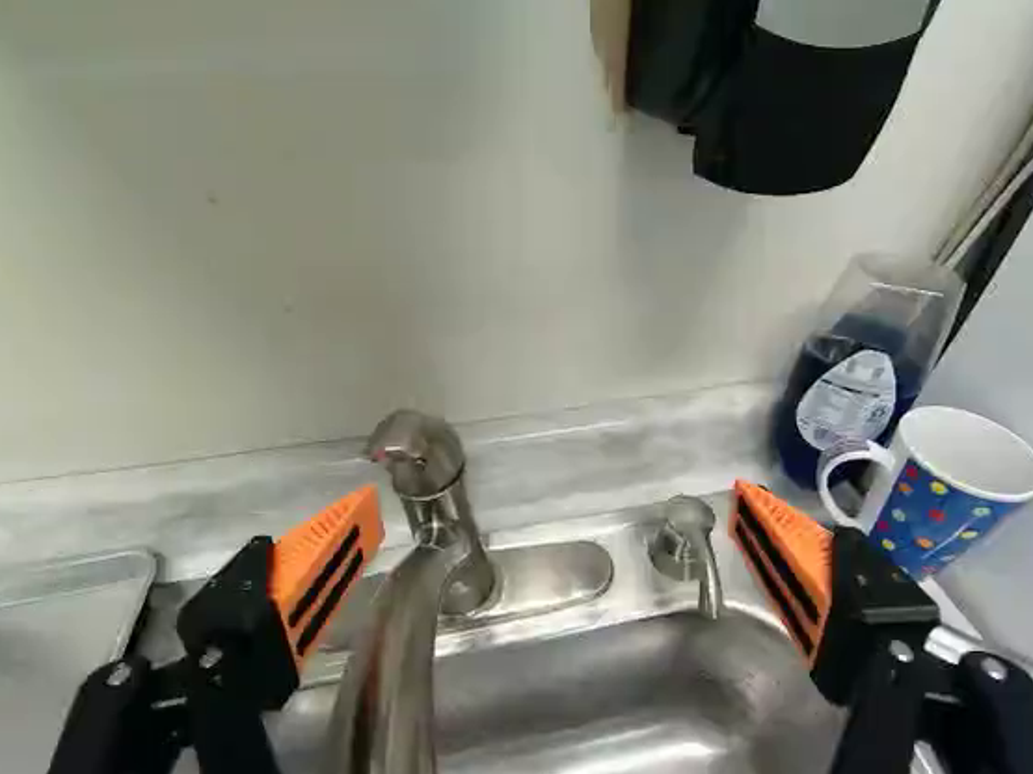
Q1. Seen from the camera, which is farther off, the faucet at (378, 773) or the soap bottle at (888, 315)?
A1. The soap bottle

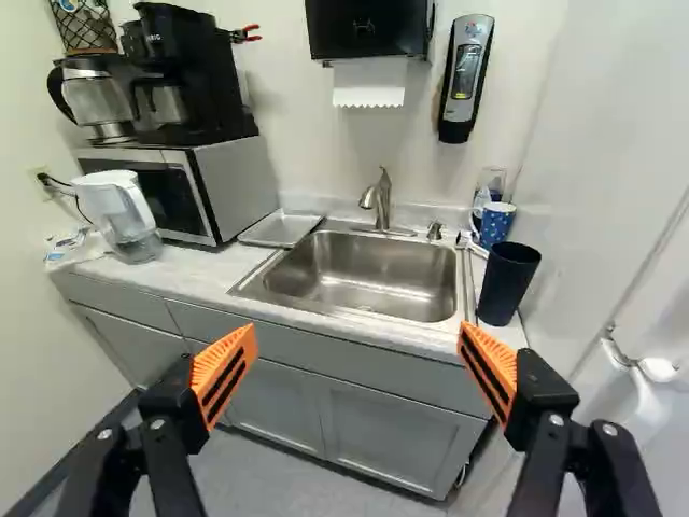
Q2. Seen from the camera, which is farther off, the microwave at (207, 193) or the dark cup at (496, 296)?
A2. The microwave

